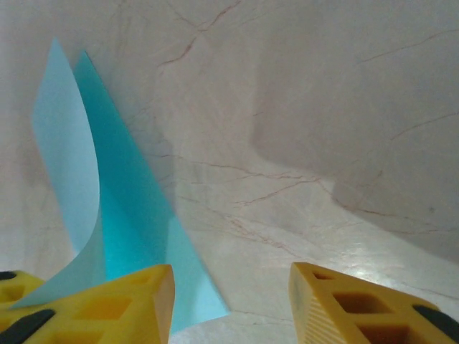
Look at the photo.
[request] Check whether the end effector's approach axis comes within 3.2 centimetres of the paper at (144,233). True or false?
[reply] False.
[request] How far does the TCP still need to travel forward to reach the level of the paper at (144,233), in centimetres? Roughly is fine. Don't use digits.
[reply] Nine centimetres.
